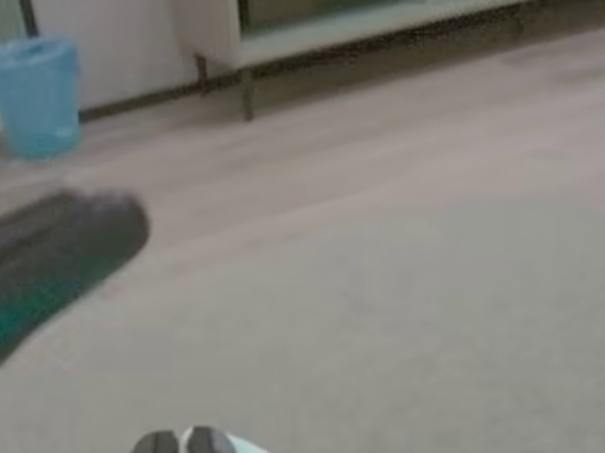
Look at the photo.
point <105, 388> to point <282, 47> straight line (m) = 1.69
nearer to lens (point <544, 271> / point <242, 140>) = point <544, 271>
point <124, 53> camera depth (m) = 2.13
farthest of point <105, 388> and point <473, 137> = point <473, 137>
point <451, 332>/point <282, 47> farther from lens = point <282, 47>
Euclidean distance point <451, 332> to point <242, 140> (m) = 1.54
